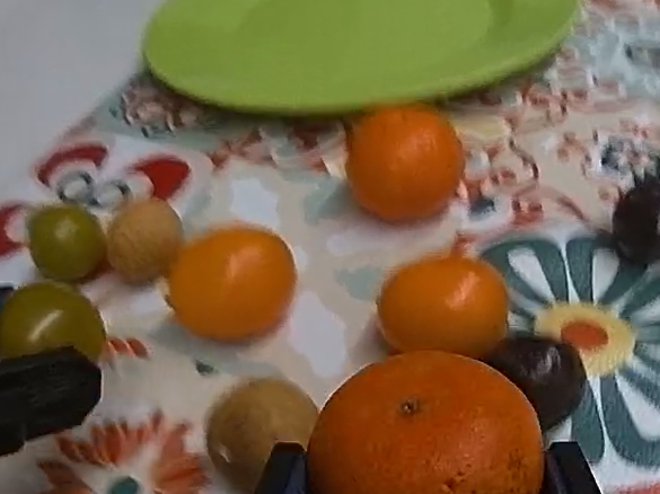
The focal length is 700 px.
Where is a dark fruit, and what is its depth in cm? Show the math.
Position in the image: (550, 373)
Edge pixels: (514, 336), (574, 406)
Size in pixels = √((574 − 514)² + (406 − 336)²) = 92 px
Real size ≈ 2.3 cm
Depth = focal length × real size ÷ size in pixels = 700 × 2.3 ÷ 92 = 17.5 cm
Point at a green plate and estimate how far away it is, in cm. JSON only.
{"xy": [349, 17], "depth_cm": 34.5}
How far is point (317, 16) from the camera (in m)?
0.35
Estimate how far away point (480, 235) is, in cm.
23.1
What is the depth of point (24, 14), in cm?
42.6
